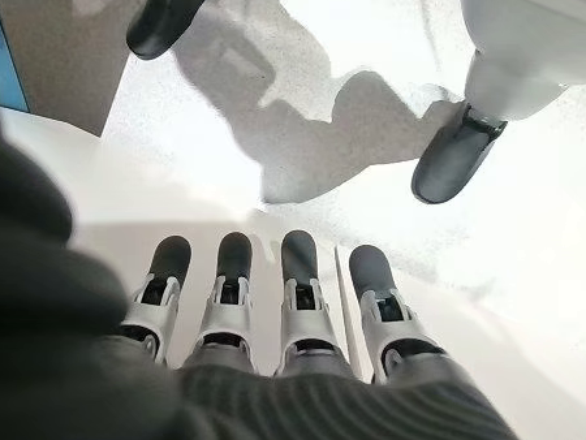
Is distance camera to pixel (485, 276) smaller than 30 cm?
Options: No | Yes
No
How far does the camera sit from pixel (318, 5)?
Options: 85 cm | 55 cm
55 cm
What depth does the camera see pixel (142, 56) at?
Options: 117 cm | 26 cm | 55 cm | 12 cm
55 cm
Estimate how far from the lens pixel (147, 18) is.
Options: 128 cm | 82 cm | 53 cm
53 cm
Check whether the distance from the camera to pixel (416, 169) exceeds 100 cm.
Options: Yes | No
No
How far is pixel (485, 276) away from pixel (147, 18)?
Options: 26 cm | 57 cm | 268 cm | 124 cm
57 cm
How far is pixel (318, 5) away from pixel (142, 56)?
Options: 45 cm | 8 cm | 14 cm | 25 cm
25 cm
